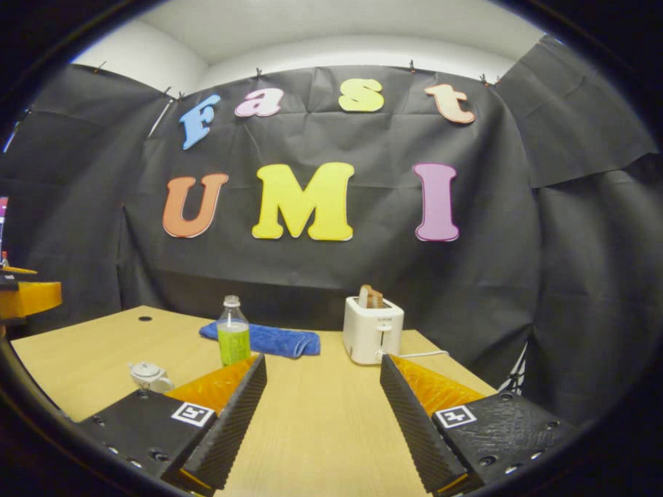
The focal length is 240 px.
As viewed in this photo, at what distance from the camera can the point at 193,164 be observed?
98.9 centimetres

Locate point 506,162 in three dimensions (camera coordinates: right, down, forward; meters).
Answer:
(0.698, -0.395, 0.688)

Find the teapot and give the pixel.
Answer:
(147, 374)

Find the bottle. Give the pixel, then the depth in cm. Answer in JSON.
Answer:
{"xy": [233, 340], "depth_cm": 38.2}

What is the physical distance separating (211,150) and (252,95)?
1.440 ft

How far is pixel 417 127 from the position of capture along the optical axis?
81.1 cm

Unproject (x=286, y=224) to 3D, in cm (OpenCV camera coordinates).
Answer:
(-16.4, -10.1, 85.2)

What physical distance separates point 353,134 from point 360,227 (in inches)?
17.84

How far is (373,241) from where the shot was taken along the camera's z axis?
787 mm

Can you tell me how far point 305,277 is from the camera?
2.684ft

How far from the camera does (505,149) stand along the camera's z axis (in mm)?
691

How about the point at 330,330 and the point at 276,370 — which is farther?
the point at 330,330

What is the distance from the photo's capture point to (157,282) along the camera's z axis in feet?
3.010

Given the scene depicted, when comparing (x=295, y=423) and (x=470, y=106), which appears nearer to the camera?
(x=295, y=423)

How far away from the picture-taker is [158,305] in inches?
35.79

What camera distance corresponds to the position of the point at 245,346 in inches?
15.60

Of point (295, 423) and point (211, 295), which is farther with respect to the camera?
point (211, 295)

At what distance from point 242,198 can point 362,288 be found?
62.0 centimetres

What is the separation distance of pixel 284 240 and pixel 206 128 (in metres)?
0.917
